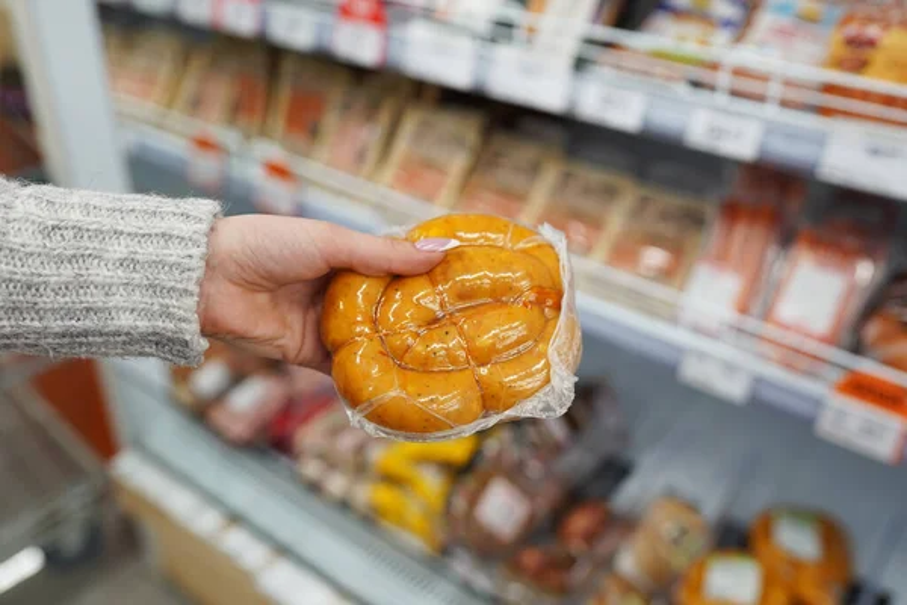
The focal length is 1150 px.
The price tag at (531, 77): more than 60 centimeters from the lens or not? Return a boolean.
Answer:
True
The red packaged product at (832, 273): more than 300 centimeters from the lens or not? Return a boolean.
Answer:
False
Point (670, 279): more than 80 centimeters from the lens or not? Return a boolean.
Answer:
True
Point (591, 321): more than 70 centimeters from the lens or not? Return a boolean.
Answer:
True
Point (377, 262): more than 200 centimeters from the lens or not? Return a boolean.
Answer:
False
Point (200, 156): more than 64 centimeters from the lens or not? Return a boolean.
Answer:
True
